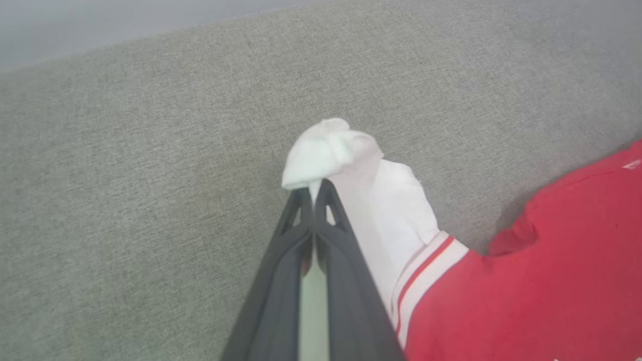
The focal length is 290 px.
Distance of the spot at pixel 589,112 from the lens, in m? Reply in plain English.
Answer:
The estimated depth of the spot at pixel 589,112 from the camera is 0.251m.
For the log: distance between the spot at pixel 276,157 and the spot at pixel 455,59, in m? Reply in plain English.
Answer:
The 3D distance between the spot at pixel 276,157 and the spot at pixel 455,59 comes to 0.182m.
Quick one: the spot at pixel 455,59 or the spot at pixel 37,133, which is farther out from the camera? Reply in plain English.
Answer:
Between the spot at pixel 455,59 and the spot at pixel 37,133, the one that lies farther from the camera is the spot at pixel 455,59.
Which is closer: the spot at pixel 459,71, the spot at pixel 276,157? Reply in plain English.
Answer:
Out of the spot at pixel 459,71 and the spot at pixel 276,157, closest to the camera is the spot at pixel 276,157.
Is the camera more than 0.3m away from the spot at pixel 439,164? (Y/N)
Answer:
N
Has the spot at pixel 276,35 got more than 0.1m of space between it and the camera? (Y/N)
Answer:
Y
Estimate the real-world distance between the spot at pixel 37,133 and the spot at pixel 459,71. (in m) Reply in plain English.
Answer:
The direct distance between the spot at pixel 37,133 and the spot at pixel 459,71 works out to 0.316m.
